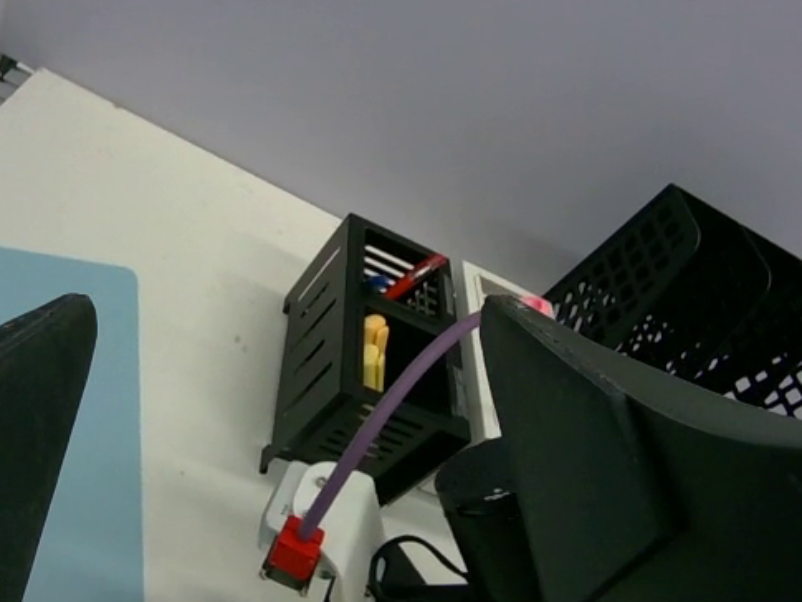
**Question:** Please find the distance between the pen holder near 324,404 and the gripper's fingertips. (Unit: millimetres)
**Answer:** 308 mm, roughly.

**Question:** Is the red pen near 434,260 inside 700 mm of the manipulator's finger tips?
**Answer:** Yes.

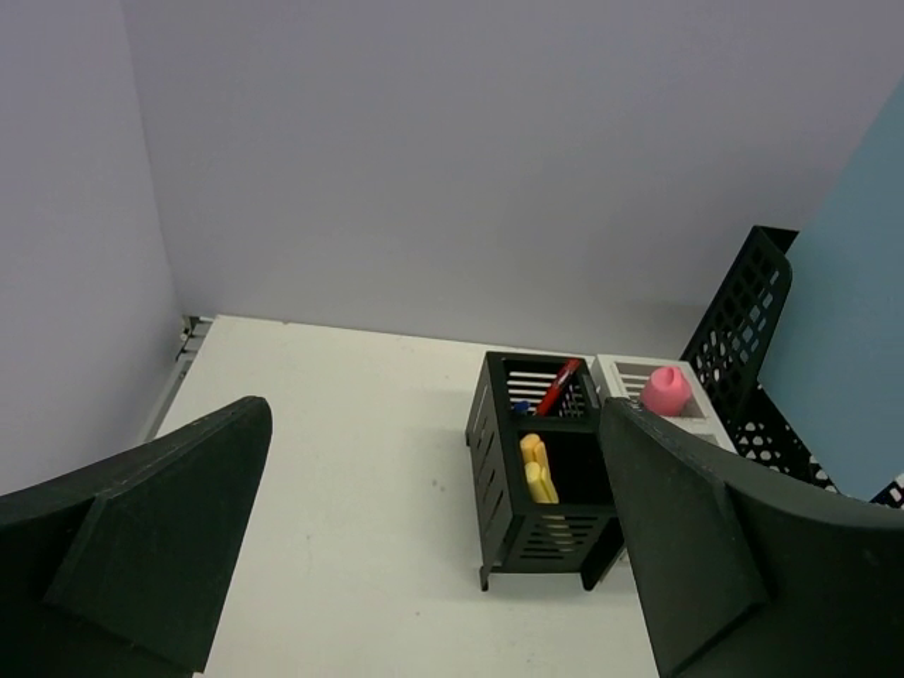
**Question:** Please find the distance between the red pen near 567,373 and the gripper's fingertips. (Unit: millimetres)
**Answer:** 417 mm, roughly.

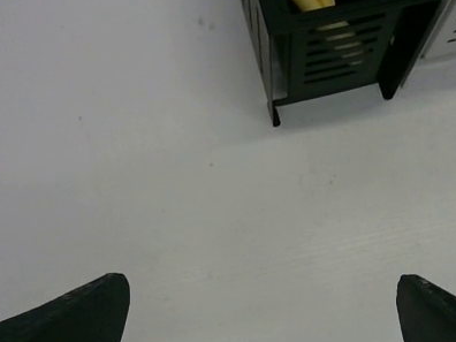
**Question:** Please find the distance between the black organizer near 362,42 and the gripper's fingertips. (Unit: millimetres)
**Answer:** 225 mm, roughly.

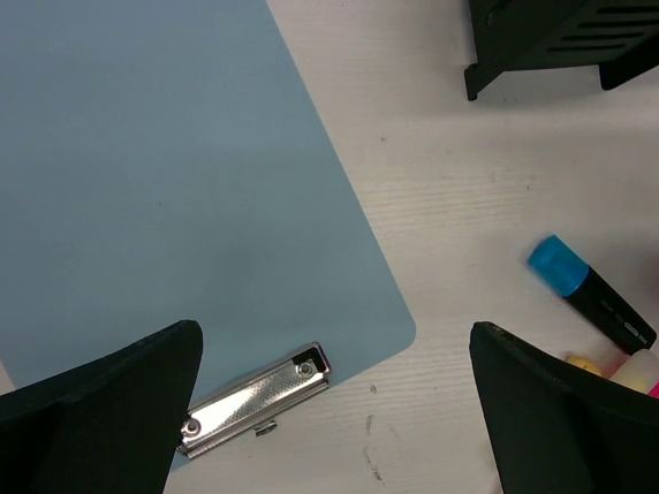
**Question:** Please find the distance between the blue-capped black highlighter near 570,276 and the gripper's fingertips. (Unit: millimetres)
**Answer:** 195 mm, roughly.

